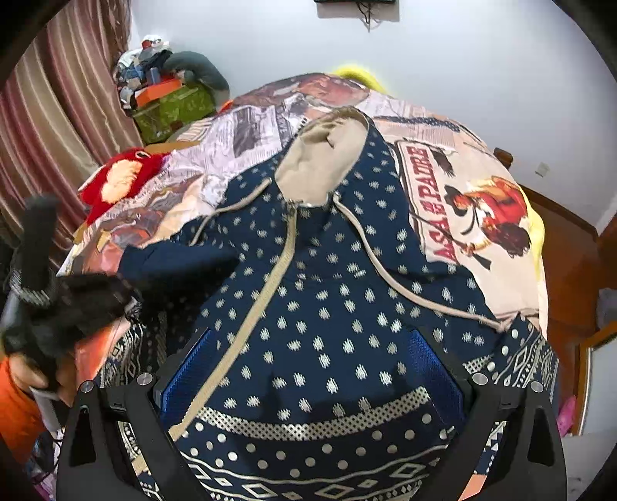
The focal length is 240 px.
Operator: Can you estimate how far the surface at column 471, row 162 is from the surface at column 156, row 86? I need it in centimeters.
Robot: 156.5 centimeters.
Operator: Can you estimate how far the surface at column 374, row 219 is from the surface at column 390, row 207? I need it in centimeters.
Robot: 2.2 centimeters.
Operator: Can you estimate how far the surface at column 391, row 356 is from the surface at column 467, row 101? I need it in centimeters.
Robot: 136.2 centimeters.
